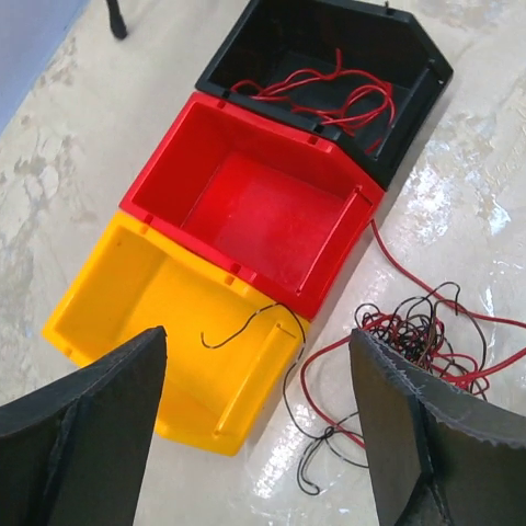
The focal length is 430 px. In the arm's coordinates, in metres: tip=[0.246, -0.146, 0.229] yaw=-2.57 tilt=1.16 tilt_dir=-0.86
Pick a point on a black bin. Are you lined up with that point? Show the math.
Black bin: at (281, 37)
Spot straight below the gripper: (346, 371)
Error right in the picture ≈ -0.044 m
Error up in the picture ≈ 0.316 m
Picture right, in the arm's axes = (cos(yaw), sin(yaw)) = (cos(-2.57), sin(-2.57)) = (-0.841, -0.541)
Picture up, in the arm's axes = (-sin(yaw), cos(yaw)) = (0.541, -0.841)
Move = error right · picture right + error up · picture up = -0.044 · (-0.841, -0.541) + 0.316 · (0.541, -0.841) = (0.208, -0.242) m
Goal = tip + move = (0.246, -0.146) + (0.208, -0.242) = (0.454, -0.388) m
Distance to move = √(0.208² + (-0.242)²) = 0.319 m
Lined up (within 0.02 m)? 0.319 ≥ 0.02, so no
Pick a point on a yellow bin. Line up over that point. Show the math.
Yellow bin: at (139, 282)
Spot straight below the gripper: (346, 371)
Error right in the picture ≈ -0.188 m
Error up in the picture ≈ 0.084 m
Picture right, in the arm's axes = (cos(yaw), sin(yaw)) = (cos(-2.57), sin(-2.57)) = (-0.841, -0.541)
Picture up, in the arm's axes = (-sin(yaw), cos(yaw)) = (0.541, -0.841)
Move = error right · picture right + error up · picture up = -0.188 · (-0.841, -0.541) + 0.084 · (0.541, -0.841) = (0.204, 0.031) m
Goal = tip + move = (0.246, -0.146) + (0.204, 0.031) = (0.450, -0.115) m
Distance to move = √(0.204² + 0.031²) = 0.206 m
Lined up to begin with (within 0.02 m)? 0.206 ≥ 0.02, so no
